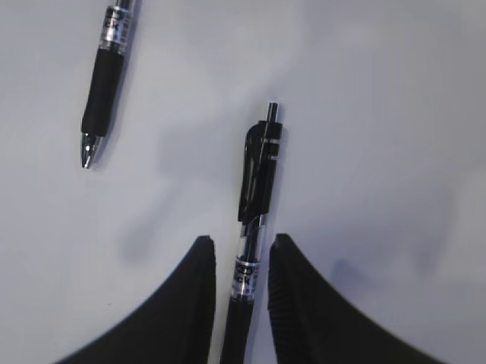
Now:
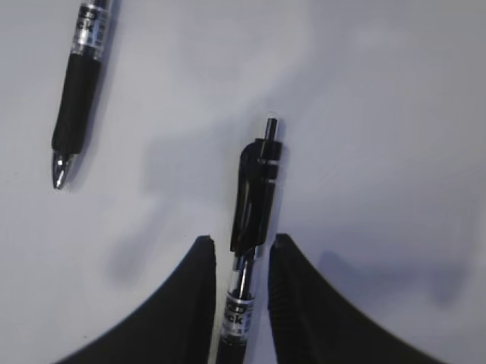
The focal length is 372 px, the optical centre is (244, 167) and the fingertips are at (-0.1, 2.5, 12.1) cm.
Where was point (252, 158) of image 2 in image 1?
[256, 138]
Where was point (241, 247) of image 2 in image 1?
[248, 217]
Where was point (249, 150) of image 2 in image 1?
[253, 131]
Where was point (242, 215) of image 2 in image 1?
[247, 188]
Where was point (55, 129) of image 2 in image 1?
[84, 114]
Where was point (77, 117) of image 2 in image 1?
[103, 104]
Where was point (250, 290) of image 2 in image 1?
[256, 255]
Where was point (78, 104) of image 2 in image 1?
[105, 92]
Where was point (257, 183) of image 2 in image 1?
[261, 159]
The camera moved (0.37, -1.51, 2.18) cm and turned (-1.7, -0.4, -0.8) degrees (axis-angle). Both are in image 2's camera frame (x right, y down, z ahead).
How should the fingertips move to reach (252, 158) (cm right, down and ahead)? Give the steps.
In image 1: (256, 138)
Lens distortion: small
Corrected for the turn = (256, 138) rotated by (1.7, 0.4, 0.8) degrees = (259, 127)
Disparity in y = 127 - 158 = -31 px
Pixels from centre = 127 - 167 = -40 px
Depth = (focal length × move down - pixels from centre × move ahead) / disparity = (372 × (-1.51) - (-40) × 2.18) / (-31) = (-561.72 - (-87.2)) / (-31) = -474.52 / (-31) = 15.3 cm
Right of the camera = (x - centre x) × depth / focal length = (252 - 244) × 15.3 / 372 = 0.3 cm
Down from the camera = (y - centre y) × depth / focal length = (158 - 167) × 15.3 / 372 = -0.4 cm
From the fingertips = (right, down, depth) - fingertips = (0.3, -0.4, 15.3) - (-0.1, 2.5, 12.1) = (0.4, -2.9, 3.2) cm
Between the fingers? no
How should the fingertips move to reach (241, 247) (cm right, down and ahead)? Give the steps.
In image 1: (248, 217)
Lens distortion: small
Corrected for the turn = (248, 217) rotated by (1.7, 0.4, 0.8) degrees = (250, 206)
Disparity in y = 206 - 247 = -41 px
Pixels from centre = 206 - 167 = 39 px
Depth = (focal length × move down - pixels from centre × move ahead) / disparity = (372 × (-1.51) - 39 × 2.18) / (-41) = (-561.72 - 85.02) / (-41) = -646.74 / (-41) = 15.8 cm
Right of the camera = (x - centre x) × depth / focal length = (241 - 244) × 15.8 / 372 = -0.1 cm
Down from the camera = (y - centre y) × depth / focal length = (247 - 167) × 15.8 / 372 = 3.4 cm
From the fingertips = (right, down, depth) - fingertips = (-0.1, 3.4, 15.8) - (-0.1, 2.5, 12.1) = (0.0, 0.9, 3.7) cm
Between the fingers? no
